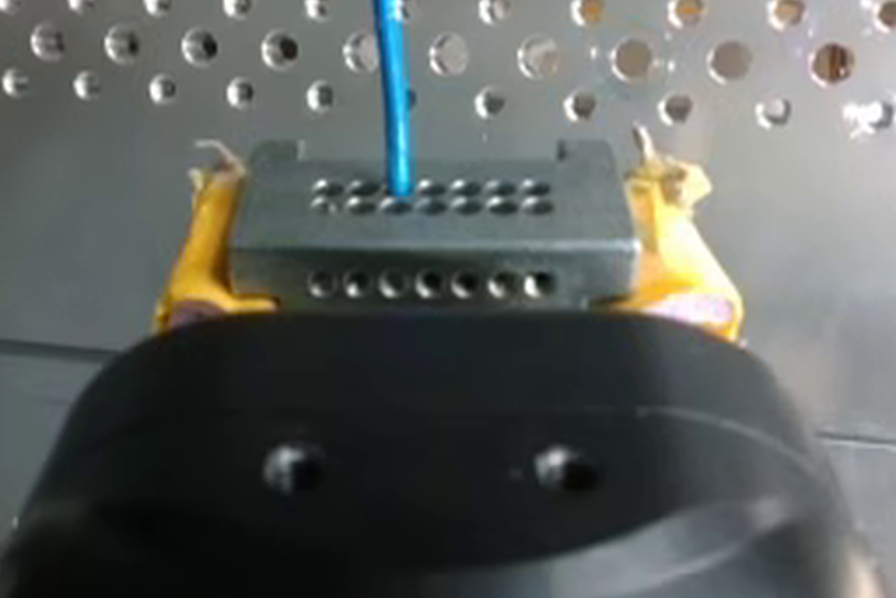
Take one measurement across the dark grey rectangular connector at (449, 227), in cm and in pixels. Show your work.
Physical size ≈ 4.7 cm
Edges: (236, 227), (635, 227)
Apparent size = 635 - 236 = 399 px
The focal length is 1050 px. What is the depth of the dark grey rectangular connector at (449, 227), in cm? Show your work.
Depth = focal length * physical size / apparent size = 1050 * 4.7 / 399 = 12.4 cm
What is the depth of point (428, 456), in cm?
7.8
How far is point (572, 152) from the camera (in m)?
0.136
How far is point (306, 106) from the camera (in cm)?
24.6
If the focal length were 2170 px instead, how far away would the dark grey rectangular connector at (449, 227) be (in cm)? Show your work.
Depth = focal length * physical size / apparent size = 2170 * 4.7 / 399 = 25.6 cm
